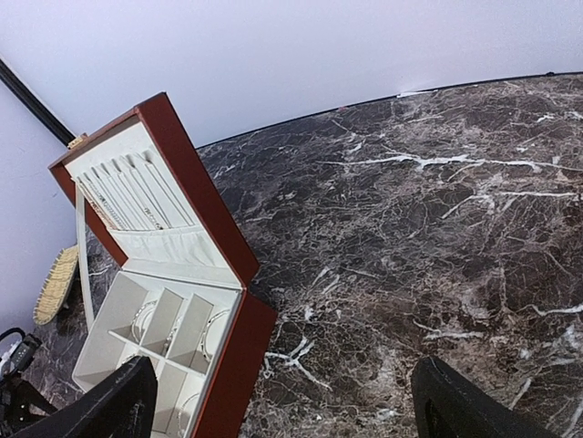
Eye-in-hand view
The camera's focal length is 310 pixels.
Query: Could you estimate how far the lid is from the gripper's fingertips in each direction? Please give signed x, y, z in centimeters, where the axes are x right, y down, z forward.
Result: -12.1, -6.1, 19.0
